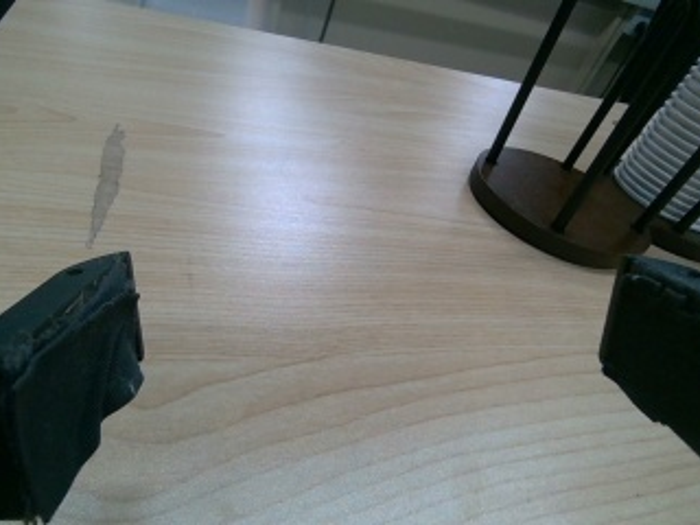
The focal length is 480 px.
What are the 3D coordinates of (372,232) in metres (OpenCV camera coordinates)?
(0.011, -0.014, 0.224)

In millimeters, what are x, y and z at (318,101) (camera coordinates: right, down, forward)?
(-22, -109, 322)

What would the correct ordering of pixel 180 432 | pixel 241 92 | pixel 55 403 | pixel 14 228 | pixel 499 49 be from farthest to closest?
pixel 499 49 → pixel 241 92 → pixel 14 228 → pixel 180 432 → pixel 55 403

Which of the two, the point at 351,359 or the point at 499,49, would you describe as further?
the point at 499,49

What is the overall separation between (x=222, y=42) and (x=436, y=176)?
200 mm

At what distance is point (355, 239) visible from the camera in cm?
21.7

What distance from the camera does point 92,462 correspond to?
11.4cm

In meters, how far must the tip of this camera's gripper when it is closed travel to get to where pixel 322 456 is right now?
0.05

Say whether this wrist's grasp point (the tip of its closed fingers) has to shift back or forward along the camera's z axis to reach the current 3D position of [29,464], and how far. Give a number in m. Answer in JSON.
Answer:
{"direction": "back", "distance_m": 0.057}

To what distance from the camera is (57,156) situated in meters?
0.20

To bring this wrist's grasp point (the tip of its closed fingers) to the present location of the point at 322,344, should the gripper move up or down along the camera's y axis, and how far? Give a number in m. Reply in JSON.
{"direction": "down", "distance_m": 0.021}

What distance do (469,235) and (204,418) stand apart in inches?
6.50

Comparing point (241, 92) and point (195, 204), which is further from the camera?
point (241, 92)

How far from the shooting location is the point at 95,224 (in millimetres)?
176

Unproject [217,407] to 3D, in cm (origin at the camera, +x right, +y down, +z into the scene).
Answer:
(-3.8, 4.2, 13.5)

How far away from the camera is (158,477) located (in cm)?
11.7

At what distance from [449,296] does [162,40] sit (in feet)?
0.90

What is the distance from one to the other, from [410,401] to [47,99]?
0.741 feet

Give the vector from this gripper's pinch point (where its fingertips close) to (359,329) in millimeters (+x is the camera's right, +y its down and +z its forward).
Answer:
(1, 17, 62)

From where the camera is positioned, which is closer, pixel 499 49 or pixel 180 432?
pixel 180 432

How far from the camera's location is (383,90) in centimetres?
37.6

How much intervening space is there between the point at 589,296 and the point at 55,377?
0.771 ft

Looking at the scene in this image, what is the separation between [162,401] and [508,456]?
10.8 centimetres

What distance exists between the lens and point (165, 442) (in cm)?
12.3

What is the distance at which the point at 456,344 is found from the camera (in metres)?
0.18

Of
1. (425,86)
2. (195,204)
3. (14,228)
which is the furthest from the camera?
(425,86)

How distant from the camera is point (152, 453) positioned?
120 mm
